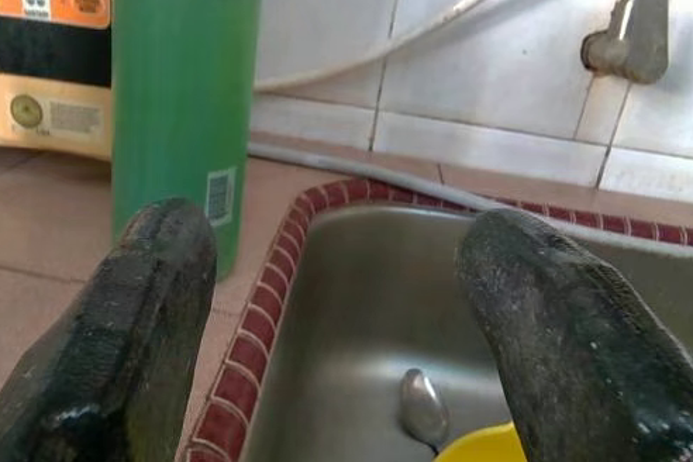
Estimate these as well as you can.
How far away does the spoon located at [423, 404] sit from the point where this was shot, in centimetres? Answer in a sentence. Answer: Measured from the camera, the spoon located at [423, 404] is 40.7 centimetres away.
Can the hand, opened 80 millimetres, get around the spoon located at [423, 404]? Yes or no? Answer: Yes
